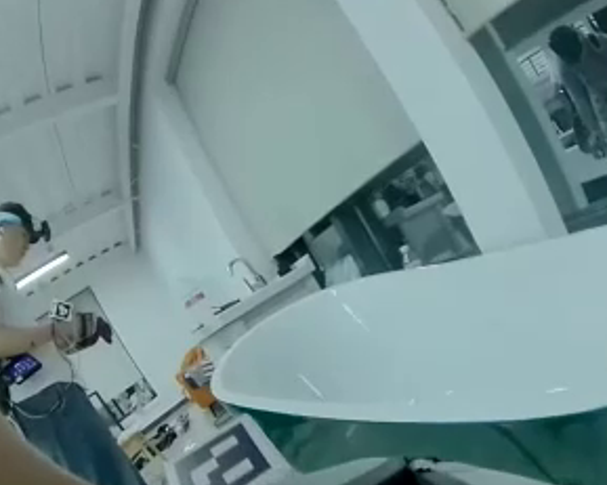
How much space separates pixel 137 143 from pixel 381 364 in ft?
10.342

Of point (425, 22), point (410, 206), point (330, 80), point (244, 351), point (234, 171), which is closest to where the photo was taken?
point (425, 22)

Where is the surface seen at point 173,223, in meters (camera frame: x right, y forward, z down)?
(-1.238, 3.137, -0.196)

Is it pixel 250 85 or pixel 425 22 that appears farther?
pixel 250 85

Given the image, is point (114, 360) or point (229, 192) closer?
point (229, 192)

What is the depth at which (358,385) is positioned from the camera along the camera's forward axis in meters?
1.024

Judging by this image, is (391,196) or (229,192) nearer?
(391,196)

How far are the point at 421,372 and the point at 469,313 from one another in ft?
0.914

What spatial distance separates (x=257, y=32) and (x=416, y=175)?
101.9 centimetres

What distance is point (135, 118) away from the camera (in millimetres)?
2900

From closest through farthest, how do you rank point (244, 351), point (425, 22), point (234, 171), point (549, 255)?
1. point (549, 255)
2. point (425, 22)
3. point (244, 351)
4. point (234, 171)

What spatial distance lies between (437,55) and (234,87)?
1329 mm

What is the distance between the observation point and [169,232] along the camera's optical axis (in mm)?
3395

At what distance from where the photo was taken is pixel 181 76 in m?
2.264

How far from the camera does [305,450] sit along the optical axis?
56.0 cm

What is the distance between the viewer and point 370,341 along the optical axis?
1.077 m

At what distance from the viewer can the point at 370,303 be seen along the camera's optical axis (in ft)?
3.670

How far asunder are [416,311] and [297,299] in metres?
0.621

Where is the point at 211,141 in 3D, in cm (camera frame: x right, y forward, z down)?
(-63.8, 224.5, -68.2)

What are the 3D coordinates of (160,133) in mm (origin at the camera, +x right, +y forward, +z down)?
(-1105, 2486, -835)

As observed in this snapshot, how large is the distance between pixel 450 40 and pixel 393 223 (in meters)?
0.940

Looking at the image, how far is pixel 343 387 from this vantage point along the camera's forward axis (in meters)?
1.029

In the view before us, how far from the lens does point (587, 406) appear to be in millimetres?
172
